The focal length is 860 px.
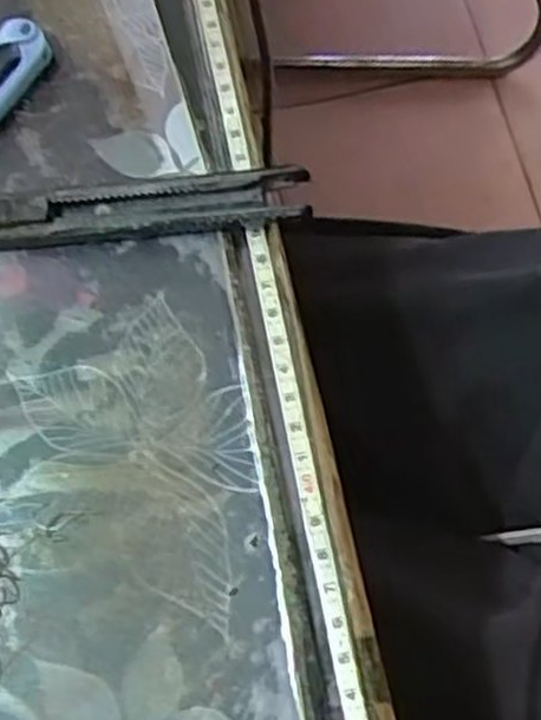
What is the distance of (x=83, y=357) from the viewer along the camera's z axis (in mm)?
277

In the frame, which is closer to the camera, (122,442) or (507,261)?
(122,442)

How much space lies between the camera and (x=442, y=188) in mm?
1056

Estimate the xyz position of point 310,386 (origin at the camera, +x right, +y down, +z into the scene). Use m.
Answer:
(0.013, 0.009, 0.267)

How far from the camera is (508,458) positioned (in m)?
0.361

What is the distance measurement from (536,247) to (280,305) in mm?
163

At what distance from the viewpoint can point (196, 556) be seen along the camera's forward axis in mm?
249

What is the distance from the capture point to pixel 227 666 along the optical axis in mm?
236

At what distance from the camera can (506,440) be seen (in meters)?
0.359

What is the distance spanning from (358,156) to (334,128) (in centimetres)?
4.5

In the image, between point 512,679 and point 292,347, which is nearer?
point 292,347

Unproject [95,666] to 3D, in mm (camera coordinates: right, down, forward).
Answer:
(-49, 87, 240)

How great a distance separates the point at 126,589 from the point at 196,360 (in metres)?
0.073

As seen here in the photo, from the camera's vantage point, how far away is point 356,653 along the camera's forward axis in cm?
23.4

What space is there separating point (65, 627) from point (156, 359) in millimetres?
85

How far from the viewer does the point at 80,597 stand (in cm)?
24.8

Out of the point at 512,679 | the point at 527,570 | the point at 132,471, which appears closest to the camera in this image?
the point at 132,471

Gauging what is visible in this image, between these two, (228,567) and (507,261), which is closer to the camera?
(228,567)

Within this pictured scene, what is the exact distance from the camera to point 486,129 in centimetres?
106.4

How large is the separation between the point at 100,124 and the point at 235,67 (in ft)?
0.171

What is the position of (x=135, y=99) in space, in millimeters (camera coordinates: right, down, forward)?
(-46, -90, 312)

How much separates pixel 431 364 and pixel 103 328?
5.79 inches

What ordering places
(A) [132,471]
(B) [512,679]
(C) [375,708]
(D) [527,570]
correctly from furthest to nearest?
(D) [527,570] → (B) [512,679] → (A) [132,471] → (C) [375,708]
